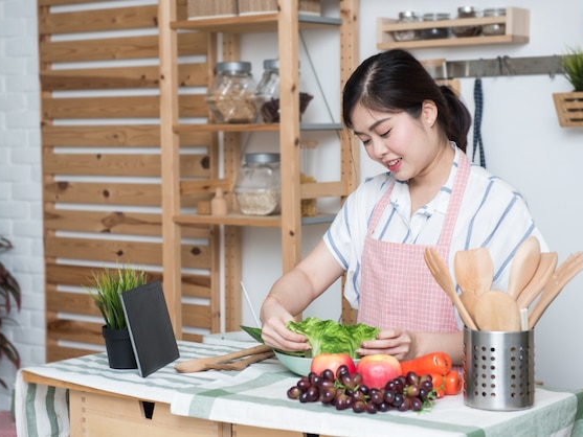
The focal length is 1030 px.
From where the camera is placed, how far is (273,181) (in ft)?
12.3

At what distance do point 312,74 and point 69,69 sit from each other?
1262 millimetres

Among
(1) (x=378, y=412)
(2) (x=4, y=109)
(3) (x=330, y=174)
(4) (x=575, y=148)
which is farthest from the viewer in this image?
(2) (x=4, y=109)

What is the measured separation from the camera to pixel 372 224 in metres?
2.74

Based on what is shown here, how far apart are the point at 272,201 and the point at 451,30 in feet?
2.87

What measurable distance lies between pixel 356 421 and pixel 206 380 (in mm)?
506

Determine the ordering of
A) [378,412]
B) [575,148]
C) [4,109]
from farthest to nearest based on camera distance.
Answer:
[4,109] → [575,148] → [378,412]

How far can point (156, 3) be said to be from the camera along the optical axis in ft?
14.2

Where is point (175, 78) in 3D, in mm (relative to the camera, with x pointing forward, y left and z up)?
(3897, 441, 531)

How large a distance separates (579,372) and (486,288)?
4.74ft

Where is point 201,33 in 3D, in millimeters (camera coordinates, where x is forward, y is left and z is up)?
(4192, 368, 755)

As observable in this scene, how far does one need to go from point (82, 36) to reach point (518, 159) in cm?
214

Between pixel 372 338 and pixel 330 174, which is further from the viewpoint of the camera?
pixel 330 174

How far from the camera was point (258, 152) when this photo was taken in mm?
4144

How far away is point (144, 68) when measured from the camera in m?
4.35

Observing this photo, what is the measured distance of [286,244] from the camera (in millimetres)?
3615

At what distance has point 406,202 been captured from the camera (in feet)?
8.77

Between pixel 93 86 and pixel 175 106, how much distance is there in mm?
769

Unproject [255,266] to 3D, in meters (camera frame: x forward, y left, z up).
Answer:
(4.21, 0.15, -0.20)

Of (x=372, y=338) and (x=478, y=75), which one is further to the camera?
(x=478, y=75)

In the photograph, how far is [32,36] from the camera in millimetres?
4732

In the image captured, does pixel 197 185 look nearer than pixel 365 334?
No

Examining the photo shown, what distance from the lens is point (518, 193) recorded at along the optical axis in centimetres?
250
